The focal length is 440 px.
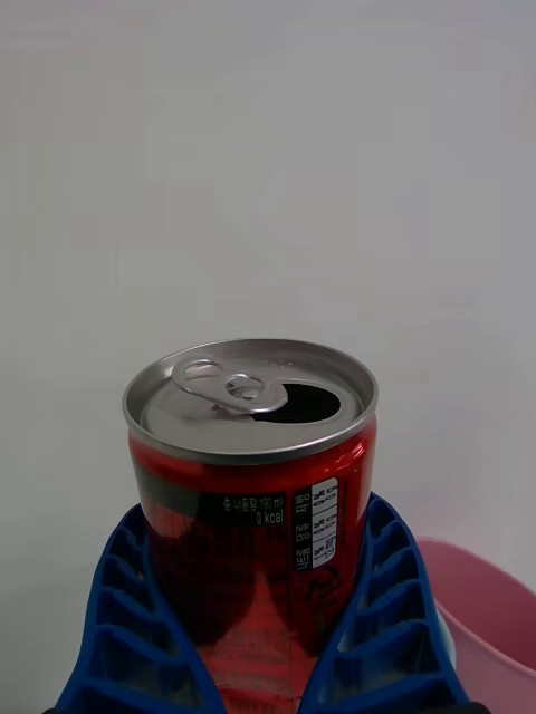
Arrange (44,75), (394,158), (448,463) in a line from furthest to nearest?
(448,463), (394,158), (44,75)

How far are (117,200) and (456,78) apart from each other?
284 mm

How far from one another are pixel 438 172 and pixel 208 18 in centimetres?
20.7

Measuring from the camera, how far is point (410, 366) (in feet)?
1.303

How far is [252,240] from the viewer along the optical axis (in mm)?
319

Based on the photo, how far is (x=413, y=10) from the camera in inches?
12.69

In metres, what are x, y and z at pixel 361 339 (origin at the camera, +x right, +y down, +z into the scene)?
(0.080, -0.017, 0.372)

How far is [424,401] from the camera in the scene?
1.354ft

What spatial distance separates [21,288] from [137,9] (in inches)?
7.25

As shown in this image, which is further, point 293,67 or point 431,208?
point 431,208

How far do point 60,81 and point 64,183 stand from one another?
0.057m

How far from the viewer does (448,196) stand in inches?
14.50

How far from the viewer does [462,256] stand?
38.8 cm

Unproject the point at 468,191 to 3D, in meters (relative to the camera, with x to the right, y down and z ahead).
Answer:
(0.173, -0.144, 0.374)

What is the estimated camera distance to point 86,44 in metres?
0.256

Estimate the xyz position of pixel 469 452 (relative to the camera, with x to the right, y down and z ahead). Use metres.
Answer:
(0.209, 0.096, 0.449)

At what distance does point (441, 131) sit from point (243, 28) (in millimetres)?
173

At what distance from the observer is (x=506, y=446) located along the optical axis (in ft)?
1.526

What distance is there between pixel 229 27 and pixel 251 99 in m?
0.044

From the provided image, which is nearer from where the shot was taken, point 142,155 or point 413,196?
point 142,155

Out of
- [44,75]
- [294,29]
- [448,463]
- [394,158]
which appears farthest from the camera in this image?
[448,463]

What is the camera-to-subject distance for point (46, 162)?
264 mm

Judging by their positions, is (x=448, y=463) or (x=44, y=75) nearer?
(x=44, y=75)
